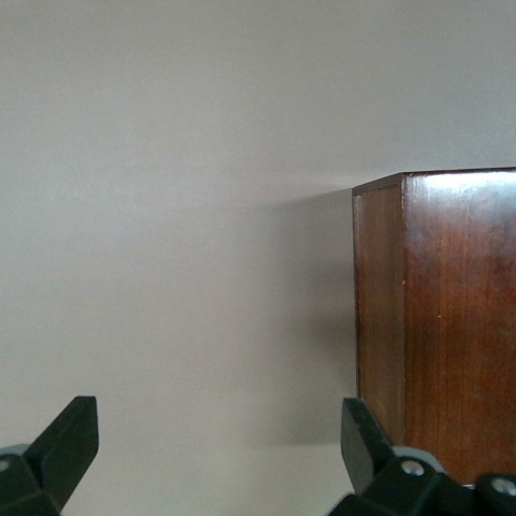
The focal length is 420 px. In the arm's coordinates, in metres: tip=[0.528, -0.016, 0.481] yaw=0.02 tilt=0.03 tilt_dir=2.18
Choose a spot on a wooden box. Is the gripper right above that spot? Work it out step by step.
Wooden box: at (478, 324)
Going straight down, the gripper lands at: (245, 284)
Offset right in the picture ≈ 0.251 m
Offset up in the picture ≈ -0.023 m
Picture right, in the arm's axes = (cos(yaw), sin(yaw)) = (cos(0.02), sin(0.02)) = (1.000, 0.020)
Picture up, in the arm's axes = (-sin(yaw), cos(yaw)) = (-0.020, 1.000)
Move = offset right · picture right + offset up · picture up = 0.251 · (1.000, 0.020) + (-0.023) · (-0.020, 1.000) = (0.251, -0.018) m
Goal = tip + move = (0.528, -0.016) + (0.251, -0.018) = (0.779, -0.034) m
Length of the move = √(0.251² + (-0.018)²) = 0.252 m
Lined up (within 0.02 m)? 0.252 ≥ 0.02, so no
